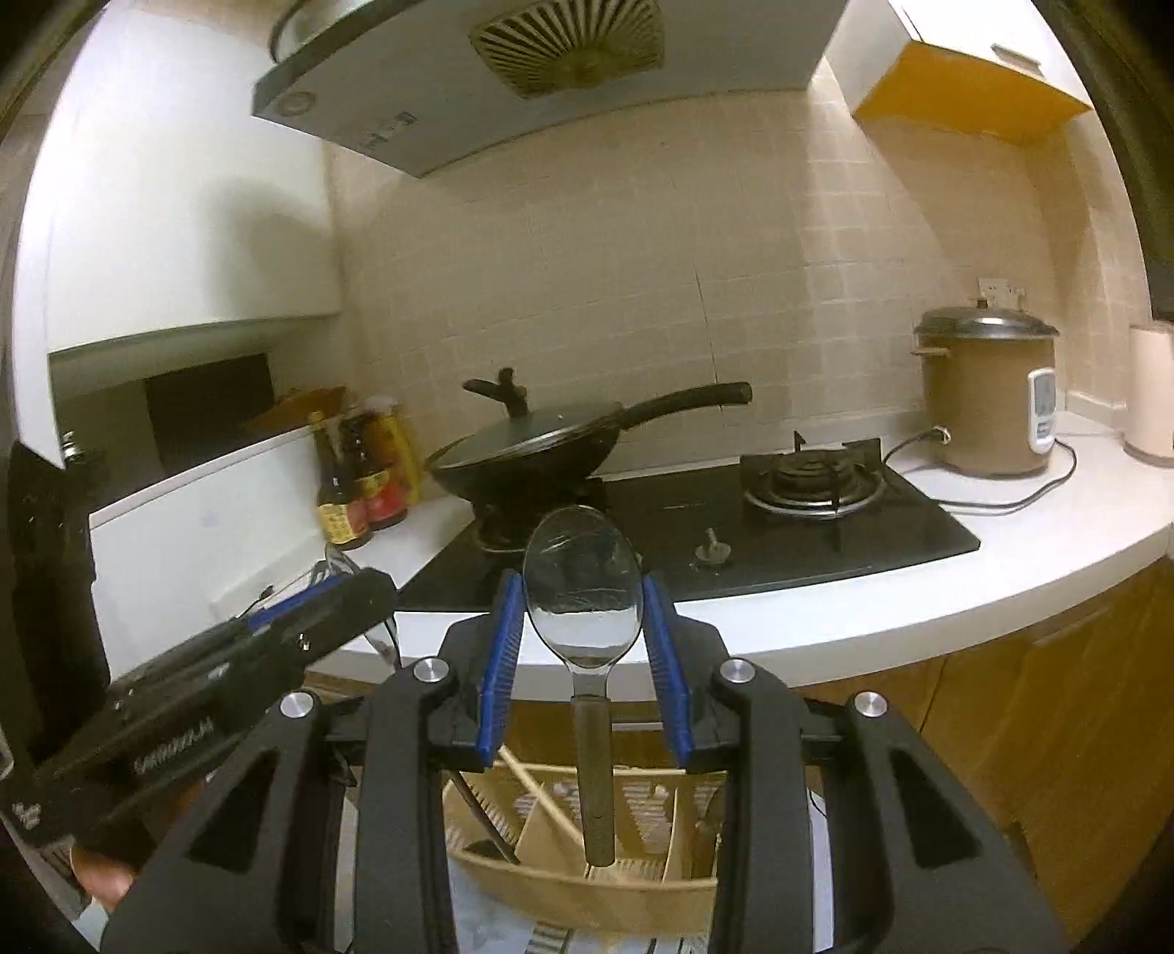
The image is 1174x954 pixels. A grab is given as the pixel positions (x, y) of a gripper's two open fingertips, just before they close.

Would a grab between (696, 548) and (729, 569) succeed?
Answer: Yes

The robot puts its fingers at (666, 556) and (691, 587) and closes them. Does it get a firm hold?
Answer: No

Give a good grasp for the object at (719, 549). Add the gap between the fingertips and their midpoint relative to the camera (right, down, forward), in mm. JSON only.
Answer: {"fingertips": [[693, 547], [725, 575]], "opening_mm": 76, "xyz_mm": [137, 90, 481]}

